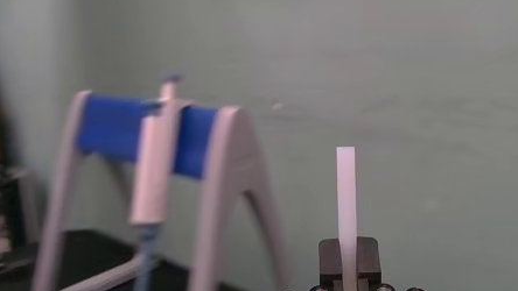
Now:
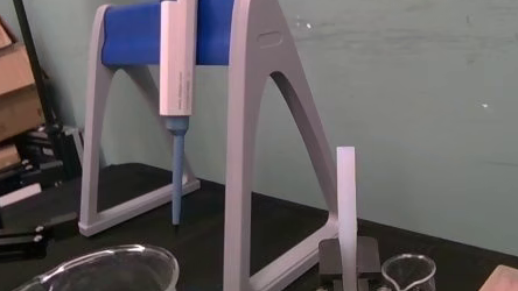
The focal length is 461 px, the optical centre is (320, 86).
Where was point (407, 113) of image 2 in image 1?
[362, 201]
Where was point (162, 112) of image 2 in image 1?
[137, 218]
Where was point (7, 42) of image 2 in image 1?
out of view
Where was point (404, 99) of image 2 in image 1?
[360, 187]
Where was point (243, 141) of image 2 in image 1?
[210, 256]
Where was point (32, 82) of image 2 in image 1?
out of view
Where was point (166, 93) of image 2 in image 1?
[142, 201]
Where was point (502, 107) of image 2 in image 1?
[447, 207]
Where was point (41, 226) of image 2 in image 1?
out of view
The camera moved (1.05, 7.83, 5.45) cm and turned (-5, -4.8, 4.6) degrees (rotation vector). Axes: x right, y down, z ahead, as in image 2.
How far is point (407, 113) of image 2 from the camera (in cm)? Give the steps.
In image 1: (362, 201)
Lens distortion: small
With the camera's turn undone = (362, 201) rotated by (5, 4.8, -4.6) degrees = (408, 155)
Parallax in y = 155 - 113 = 42 px
Pixels from centre = 155 - 86 = 69 px
Depth = (focal length · move down - pixels from centre · move ahead) / parallax = (461 · 7.83 - 69 · 5.45) / 42 = (3609.63 - 376.05) / 42 = 3233.58 / 42 = 77.0 cm
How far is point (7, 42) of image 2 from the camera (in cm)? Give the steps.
In image 1: out of view, so can't triangulate
Depth ≈ 159.2 cm
